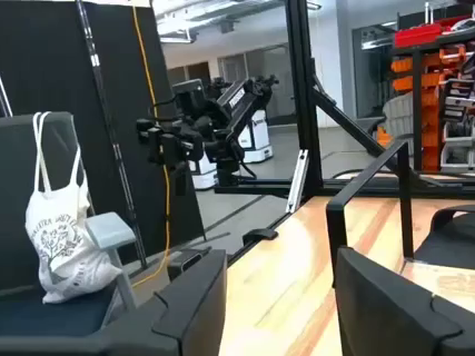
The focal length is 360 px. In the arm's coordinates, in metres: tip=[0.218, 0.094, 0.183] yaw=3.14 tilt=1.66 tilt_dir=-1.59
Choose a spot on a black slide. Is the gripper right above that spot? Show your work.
Black slide: pixel (472, 243)
Where the gripper would land: below the image
Offset right in the image ≈ 0.260 m
Offset up in the image ≈ 0.323 m
Image right, in the arm's axes = (cos(yaw), sin(yaw)) = (cos(3.14), sin(3.14)) = (-1.000, 0.002)
Image up, in the arm's axes = (-sin(yaw), cos(yaw)) = (-0.002, -1.000)
Move = offset right × image right + offset up × image up = 0.260 × (-1.000, 0.002) + 0.323 × (-0.002, -1.000) = (-0.261, -0.322) m
Goal = tip + move = (0.218, 0.094) + (-0.261, -0.322) = (-0.043, -0.228) m
Length of the move = √((-0.261)² + (-0.322)²) = 0.414 m
Lined up (within 0.02 m)? 0.414 ≥ 0.02, so no
